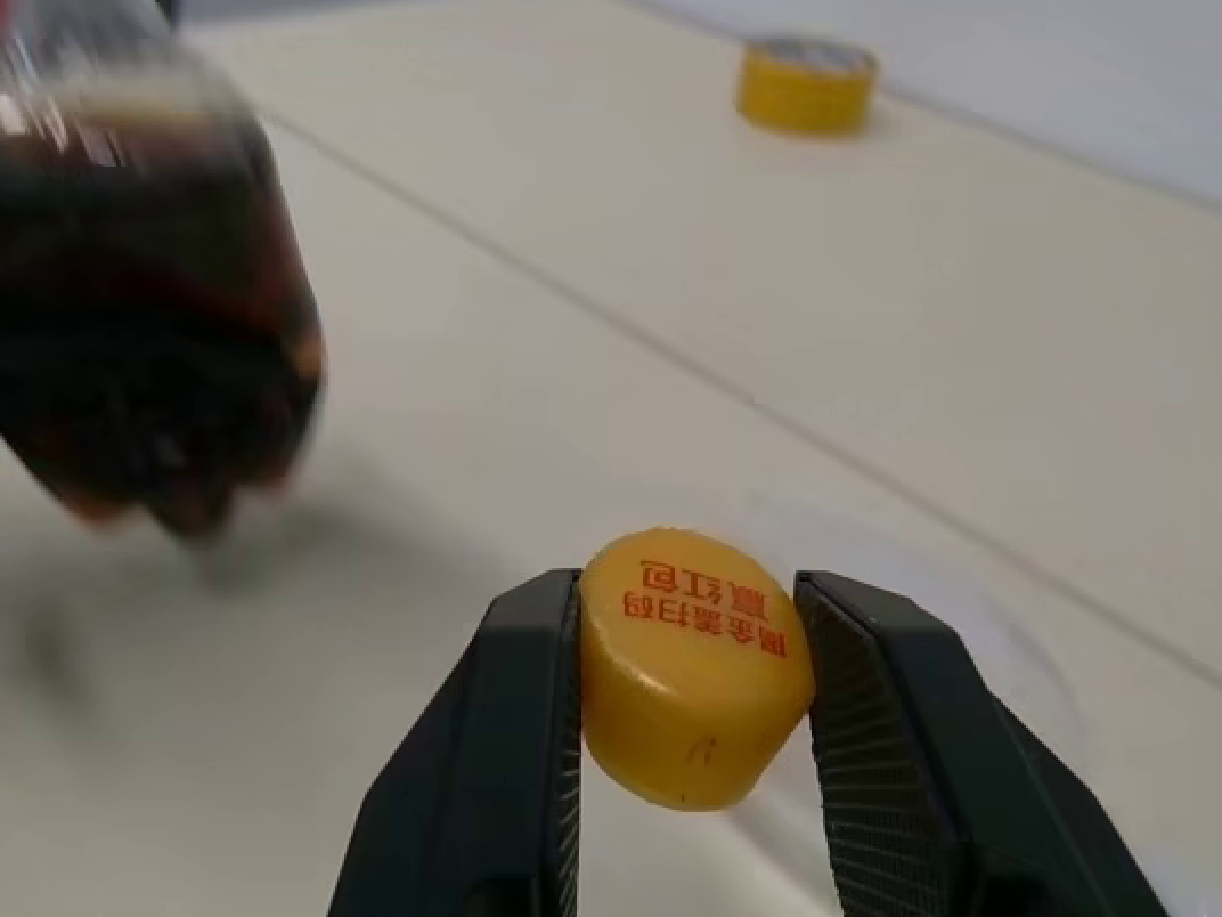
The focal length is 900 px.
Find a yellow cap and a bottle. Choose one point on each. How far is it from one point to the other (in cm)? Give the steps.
Yellow cap: pixel (696, 660), depth ≈ 8.6 cm
Bottle: pixel (103, 181), depth ≈ 17.3 cm
Gap across the image ≈ 13.2 cm
Depth gap = 17.3 - 8.6 = 8.7 cm
Total distance = √(gap across the image² + depth gap²) = √(13.2² + 8.7²) = 15.8 cm
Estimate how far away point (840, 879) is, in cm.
8.1
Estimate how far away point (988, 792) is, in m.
0.06
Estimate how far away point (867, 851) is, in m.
0.07
